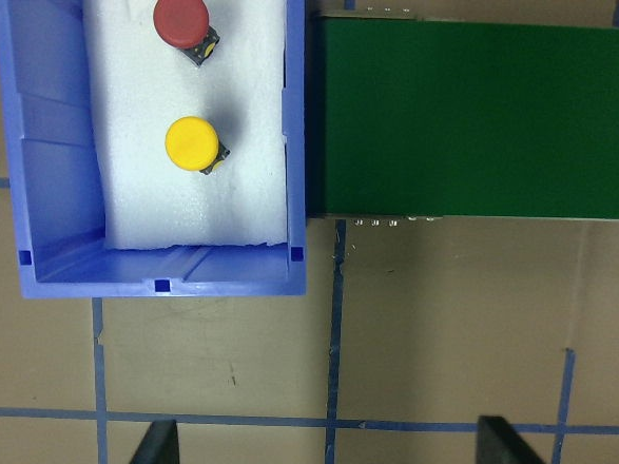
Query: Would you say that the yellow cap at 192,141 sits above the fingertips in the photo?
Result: Yes.
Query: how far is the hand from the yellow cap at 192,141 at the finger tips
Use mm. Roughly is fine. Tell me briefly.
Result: Approximately 252 mm.
